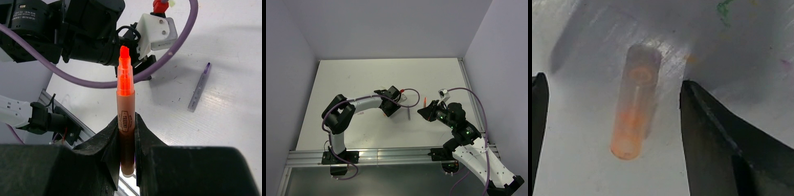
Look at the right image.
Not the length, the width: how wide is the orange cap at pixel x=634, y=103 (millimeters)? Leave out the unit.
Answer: 14
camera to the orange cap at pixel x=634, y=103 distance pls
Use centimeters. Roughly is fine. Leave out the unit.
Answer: 16
